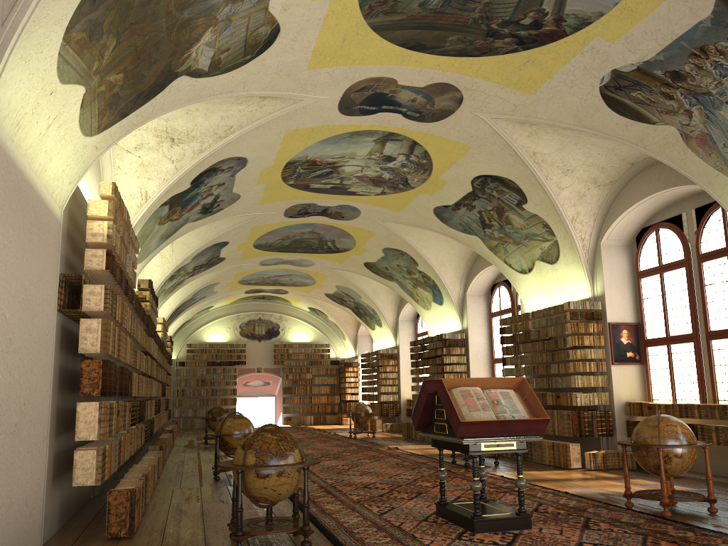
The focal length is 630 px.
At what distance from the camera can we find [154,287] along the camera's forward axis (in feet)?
65.9

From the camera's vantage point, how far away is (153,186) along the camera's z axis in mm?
12470

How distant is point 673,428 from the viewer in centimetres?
907

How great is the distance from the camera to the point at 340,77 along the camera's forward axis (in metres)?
11.2

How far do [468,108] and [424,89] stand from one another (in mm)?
1112

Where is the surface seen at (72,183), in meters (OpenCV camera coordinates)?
(-3.76, -1.32, 8.13)

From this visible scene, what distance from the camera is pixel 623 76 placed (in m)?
10.5

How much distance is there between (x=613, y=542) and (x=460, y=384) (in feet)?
8.38

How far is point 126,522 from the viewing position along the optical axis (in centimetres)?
813

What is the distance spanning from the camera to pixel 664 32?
9.32 metres

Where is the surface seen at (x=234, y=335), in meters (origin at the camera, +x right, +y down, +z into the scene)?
(-7.80, 2.98, 37.90)

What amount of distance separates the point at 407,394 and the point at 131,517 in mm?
22279

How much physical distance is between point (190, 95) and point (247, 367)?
29655 mm

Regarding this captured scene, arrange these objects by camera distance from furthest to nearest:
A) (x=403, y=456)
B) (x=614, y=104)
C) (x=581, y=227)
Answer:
1. (x=403, y=456)
2. (x=581, y=227)
3. (x=614, y=104)

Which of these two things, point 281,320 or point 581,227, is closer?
point 581,227

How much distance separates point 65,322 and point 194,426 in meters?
27.8

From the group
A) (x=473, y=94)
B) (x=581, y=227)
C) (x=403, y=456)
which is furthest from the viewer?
(x=403, y=456)

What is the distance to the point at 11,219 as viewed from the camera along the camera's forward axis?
5902mm

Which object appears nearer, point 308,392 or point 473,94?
point 473,94

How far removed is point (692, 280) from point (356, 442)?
13360 millimetres

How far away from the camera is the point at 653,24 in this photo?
925cm

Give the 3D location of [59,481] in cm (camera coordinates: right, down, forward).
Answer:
(-426, 274, 881)
